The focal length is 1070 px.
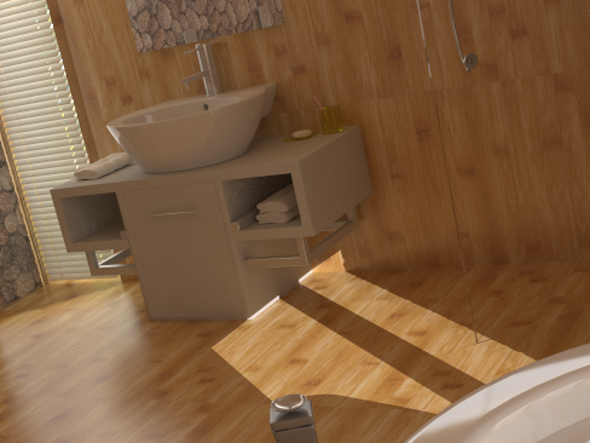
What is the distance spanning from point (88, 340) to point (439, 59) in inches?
72.4

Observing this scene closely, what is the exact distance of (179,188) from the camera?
12.8 feet

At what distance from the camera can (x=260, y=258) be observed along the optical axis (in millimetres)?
3877

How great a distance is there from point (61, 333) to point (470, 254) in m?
1.86

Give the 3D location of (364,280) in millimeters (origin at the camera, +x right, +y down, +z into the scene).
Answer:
(262, 224, 4111)

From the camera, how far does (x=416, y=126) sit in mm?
3946

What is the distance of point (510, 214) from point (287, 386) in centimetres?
83

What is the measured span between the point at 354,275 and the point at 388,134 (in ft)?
1.86

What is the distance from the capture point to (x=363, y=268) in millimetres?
4234

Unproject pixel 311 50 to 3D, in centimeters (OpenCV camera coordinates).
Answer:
(6, -63, 404)

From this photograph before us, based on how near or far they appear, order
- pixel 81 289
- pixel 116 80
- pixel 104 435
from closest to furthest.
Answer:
pixel 104 435 < pixel 116 80 < pixel 81 289

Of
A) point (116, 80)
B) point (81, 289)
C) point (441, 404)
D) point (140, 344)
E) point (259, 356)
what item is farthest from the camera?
point (81, 289)

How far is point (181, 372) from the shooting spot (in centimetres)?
356

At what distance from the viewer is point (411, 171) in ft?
13.2

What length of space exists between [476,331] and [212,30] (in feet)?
5.56

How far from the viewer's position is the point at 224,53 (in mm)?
4218

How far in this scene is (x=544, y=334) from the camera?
3.25m

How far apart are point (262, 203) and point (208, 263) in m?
0.32

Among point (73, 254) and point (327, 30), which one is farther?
point (73, 254)

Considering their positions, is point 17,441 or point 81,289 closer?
point 17,441

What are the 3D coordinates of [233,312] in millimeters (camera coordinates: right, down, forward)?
(-227, 339, 3965)

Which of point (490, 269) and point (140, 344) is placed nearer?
point (490, 269)

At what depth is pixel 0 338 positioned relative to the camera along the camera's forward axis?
4375 millimetres
